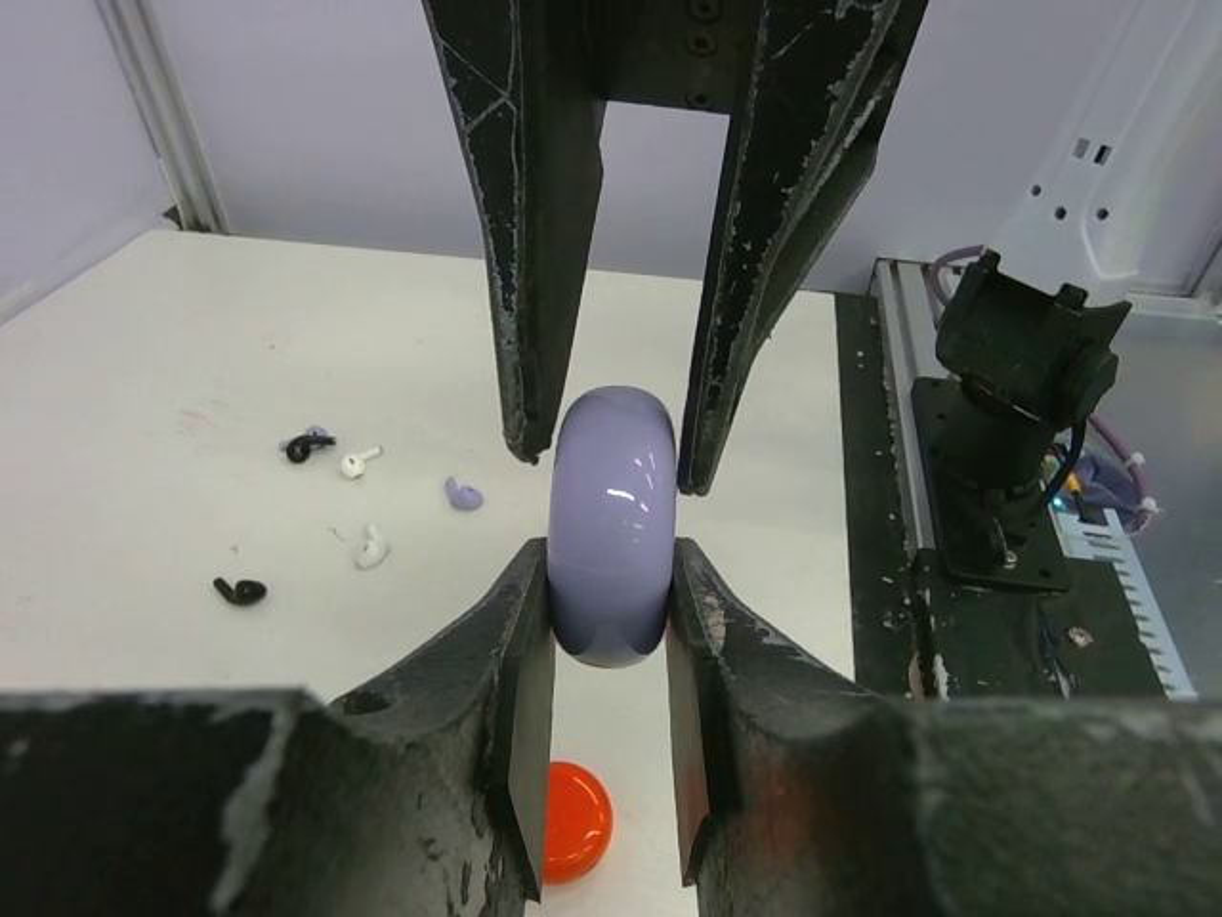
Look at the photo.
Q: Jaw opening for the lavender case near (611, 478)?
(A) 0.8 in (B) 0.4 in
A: A
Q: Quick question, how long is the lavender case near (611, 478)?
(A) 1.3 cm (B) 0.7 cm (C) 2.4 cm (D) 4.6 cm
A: D
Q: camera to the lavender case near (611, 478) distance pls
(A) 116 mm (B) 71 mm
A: A
